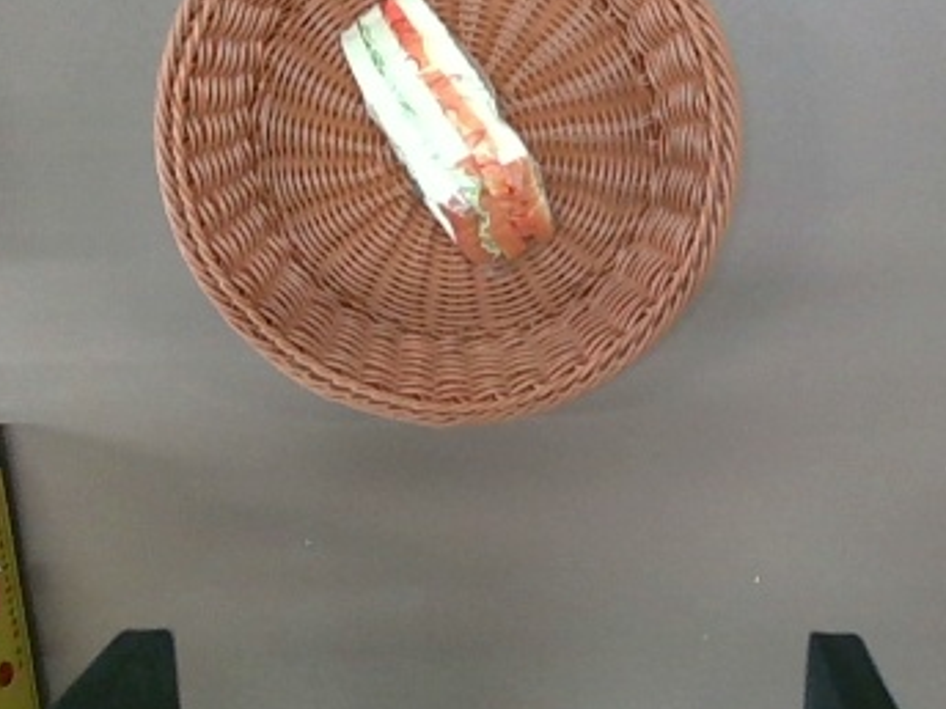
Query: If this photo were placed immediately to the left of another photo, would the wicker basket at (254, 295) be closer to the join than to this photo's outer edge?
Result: No.
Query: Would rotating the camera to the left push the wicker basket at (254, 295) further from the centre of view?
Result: No.
